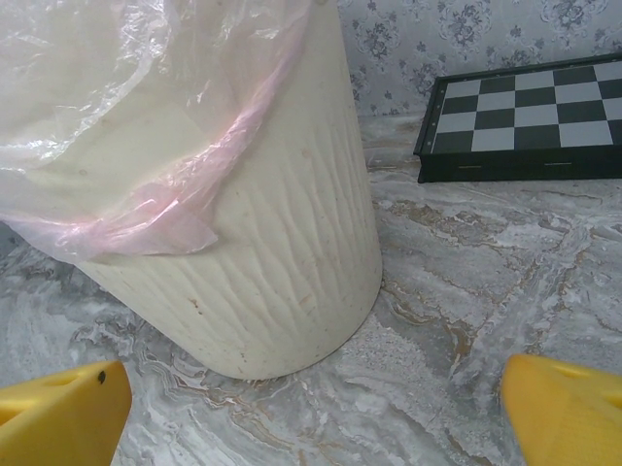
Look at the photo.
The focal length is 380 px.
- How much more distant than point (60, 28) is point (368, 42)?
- 0.428 metres
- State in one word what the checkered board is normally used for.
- Games
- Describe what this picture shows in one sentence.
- A cream-colored bin with a pinkish plastic liner stands on a grey marble-patterned surface near a black-and-white checkered board, with two yellow gripper fingers at the bottom edges.
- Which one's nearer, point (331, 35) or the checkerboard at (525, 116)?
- point (331, 35)
